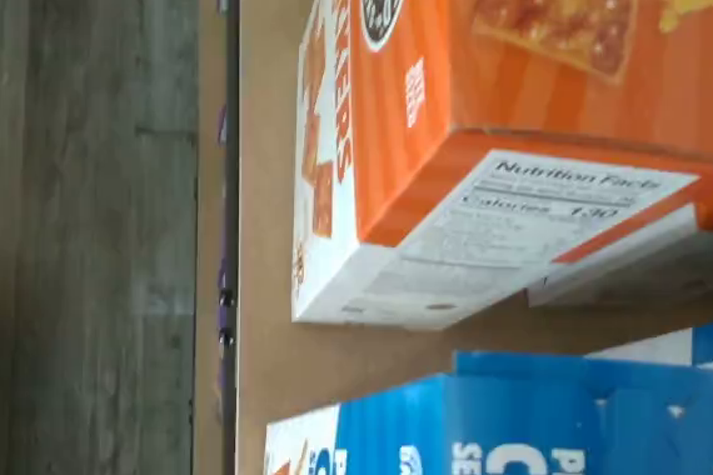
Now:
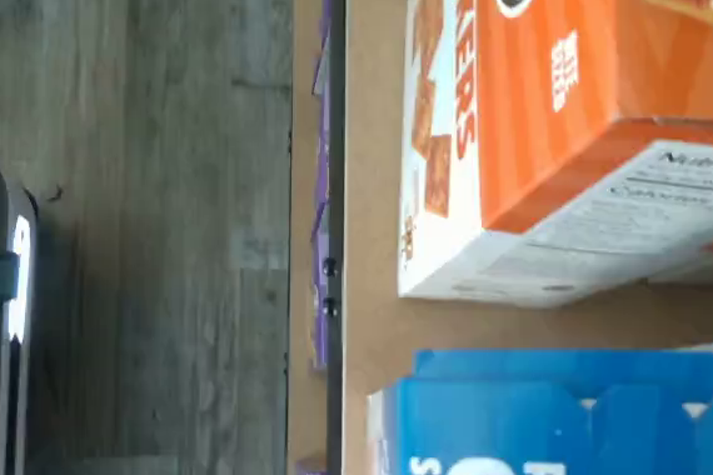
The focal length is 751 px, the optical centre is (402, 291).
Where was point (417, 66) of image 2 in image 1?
[306, 104]
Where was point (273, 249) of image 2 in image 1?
[178, 293]
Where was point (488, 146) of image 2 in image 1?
[361, 166]
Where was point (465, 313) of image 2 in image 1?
[358, 337]
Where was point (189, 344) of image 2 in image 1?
[88, 394]
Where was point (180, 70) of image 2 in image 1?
[82, 116]
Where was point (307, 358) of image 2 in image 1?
[212, 402]
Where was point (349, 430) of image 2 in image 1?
[244, 454]
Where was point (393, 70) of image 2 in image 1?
[286, 108]
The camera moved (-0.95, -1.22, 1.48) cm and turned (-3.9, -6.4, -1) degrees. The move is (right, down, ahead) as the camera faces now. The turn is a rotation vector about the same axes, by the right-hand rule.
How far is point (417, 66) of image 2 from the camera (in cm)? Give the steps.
Match in image 1: (306, 104)
Lens distortion: small
With the camera's turn undone = (306, 104) rotated by (3.9, 6.4, 1) degrees = (393, 49)
Parallax in x = 393 - 417 = -24 px
Pixels from centre = 393 - 402 = -9 px
Depth = (focal length · move right - pixels from centre · move ahead) / parallax = (751 · (-0.95) - (-9) · 1.48) / (-24) = (-713.45 - (-13.32)) / (-24) = -700.13 / (-24) = 29.2 cm
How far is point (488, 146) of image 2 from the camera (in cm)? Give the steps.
Match in image 1: (361, 166)
Lens distortion: small
With the camera's turn undone = (361, 166) rotated by (3.9, 6.4, 1) degrees = (448, 113)
Parallax in x = 448 - 488 = -40 px
Pixels from centre = 448 - 402 = 46 px
Depth = (focal length · move right - pixels from centre · move ahead) / parallax = (751 · (-0.95) - 46 · 1.48) / (-40) = (-713.45 - 68.08) / (-40) = -781.53 / (-40) = 19.5 cm
